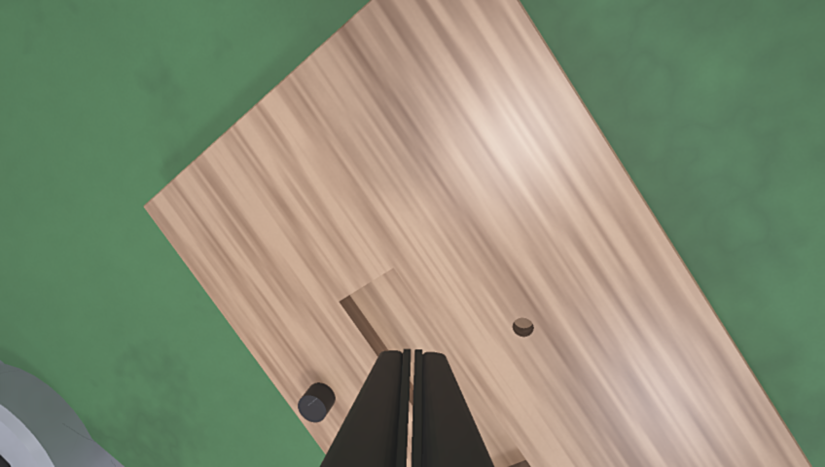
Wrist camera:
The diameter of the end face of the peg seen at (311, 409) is 0.010 metres.
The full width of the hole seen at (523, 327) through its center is 0.006 metres.
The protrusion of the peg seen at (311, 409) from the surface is 0.007 metres.
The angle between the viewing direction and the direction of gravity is 21°.
